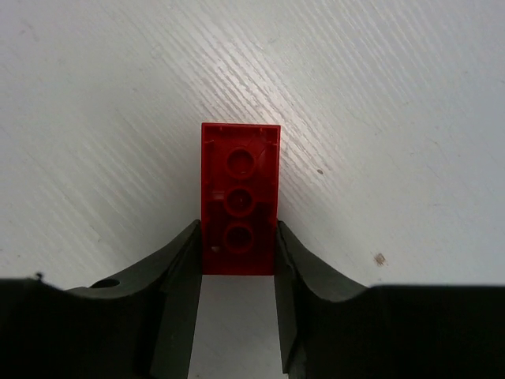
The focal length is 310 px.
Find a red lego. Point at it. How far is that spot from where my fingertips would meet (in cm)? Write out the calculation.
Where the fingertips would meet: at (239, 228), depth: about 14.9 cm
Red lego: at (239, 153), depth: about 12.7 cm
Forward = object depth - fingertip depth = 12.7 - 14.9 = -2.2 cm
Right of the fingertips: about 0.1 cm
Down from the fingertips: about -3.3 cm
Distance = sqrt(forward^2 + right^2 + down^2) = sqrt((-2.2)^2 + 0.1^2 + (-3.3)^2) = 4.0 cm
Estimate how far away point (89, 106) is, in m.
0.14
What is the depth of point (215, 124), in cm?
12.4
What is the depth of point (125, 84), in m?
0.14
